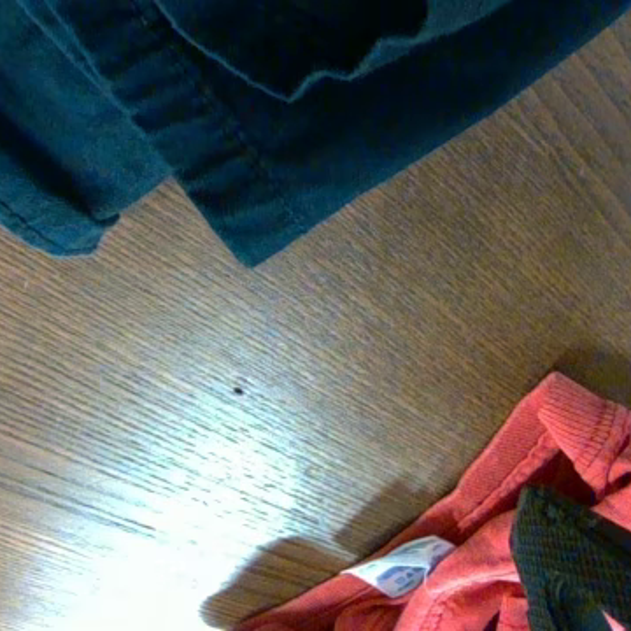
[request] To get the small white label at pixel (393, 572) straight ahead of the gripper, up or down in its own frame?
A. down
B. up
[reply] A
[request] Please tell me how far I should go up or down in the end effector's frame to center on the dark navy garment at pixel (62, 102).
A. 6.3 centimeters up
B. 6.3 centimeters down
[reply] A
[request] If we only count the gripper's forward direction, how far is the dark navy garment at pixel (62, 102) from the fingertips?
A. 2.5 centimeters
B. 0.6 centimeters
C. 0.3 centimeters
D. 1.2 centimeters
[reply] A
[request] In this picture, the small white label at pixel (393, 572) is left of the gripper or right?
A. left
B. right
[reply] B
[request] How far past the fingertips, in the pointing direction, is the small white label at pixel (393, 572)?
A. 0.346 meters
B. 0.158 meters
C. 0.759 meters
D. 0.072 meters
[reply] D
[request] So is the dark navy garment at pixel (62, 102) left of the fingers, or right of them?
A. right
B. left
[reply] B
